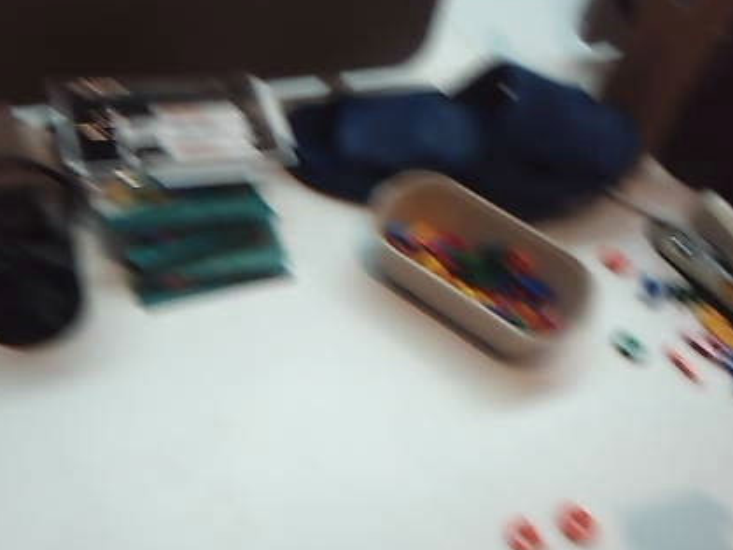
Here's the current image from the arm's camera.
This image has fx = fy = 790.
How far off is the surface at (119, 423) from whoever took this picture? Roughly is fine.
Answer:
21 in
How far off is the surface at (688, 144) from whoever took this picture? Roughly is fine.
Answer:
34 in
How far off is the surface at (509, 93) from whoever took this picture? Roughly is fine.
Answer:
28 in
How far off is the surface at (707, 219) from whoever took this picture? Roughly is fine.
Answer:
29 in
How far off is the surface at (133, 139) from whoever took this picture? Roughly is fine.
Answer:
24 in
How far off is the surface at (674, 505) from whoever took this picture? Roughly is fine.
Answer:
23 in
